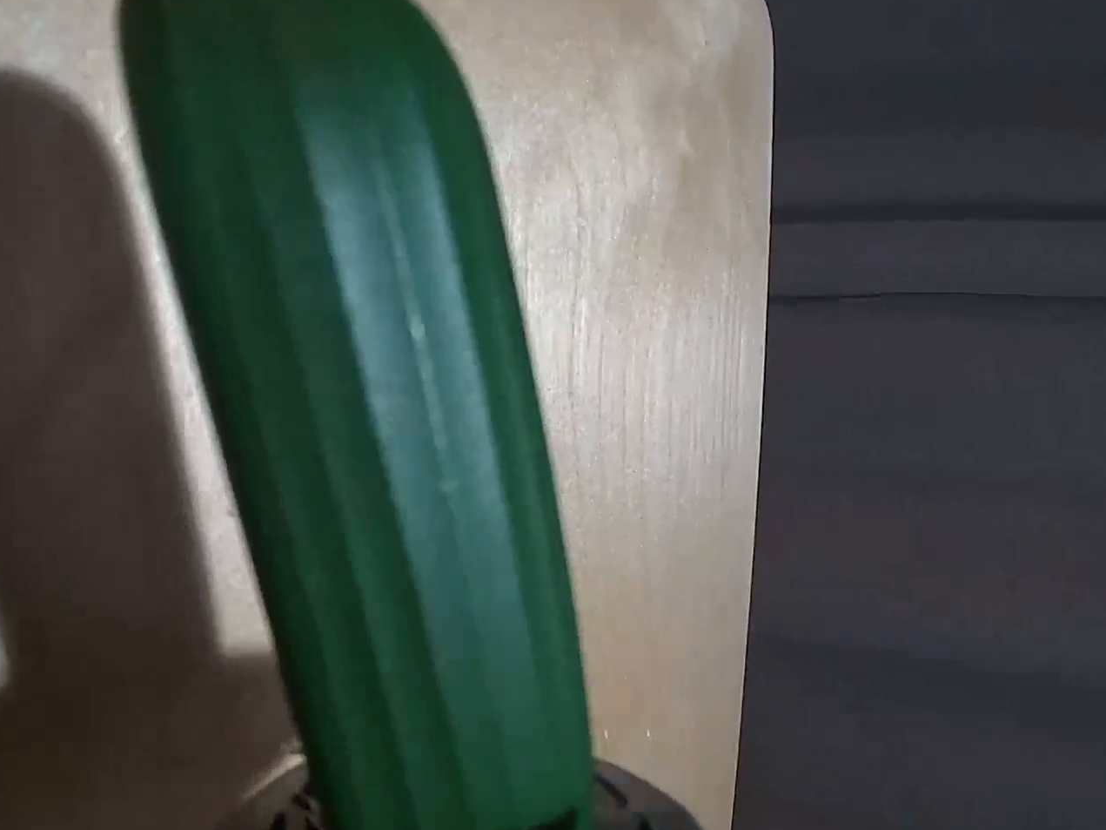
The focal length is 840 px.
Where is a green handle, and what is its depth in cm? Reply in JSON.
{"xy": [309, 136], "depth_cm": 6.0}
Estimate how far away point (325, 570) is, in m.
0.07
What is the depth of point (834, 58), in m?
0.83
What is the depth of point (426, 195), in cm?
6.4
